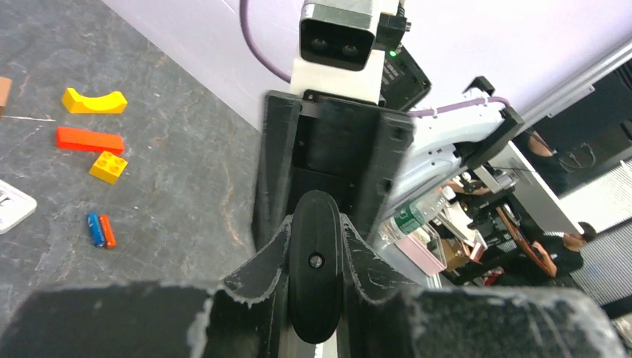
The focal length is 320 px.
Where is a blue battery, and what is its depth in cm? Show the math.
Location: (93, 218)
Edge pixels: (90, 212), (100, 246)
Size in the image = √((100 − 90)² + (246 − 212)²) = 35 px
Real size ≈ 4.3 cm
Distance from the camera = focal length × real size / size in the image = 320 × 4.3 / 35 = 39.3 cm
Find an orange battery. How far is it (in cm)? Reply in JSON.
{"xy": [110, 242], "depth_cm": 37.5}
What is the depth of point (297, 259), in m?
0.093
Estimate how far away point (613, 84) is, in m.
0.779
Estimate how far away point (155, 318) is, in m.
0.032
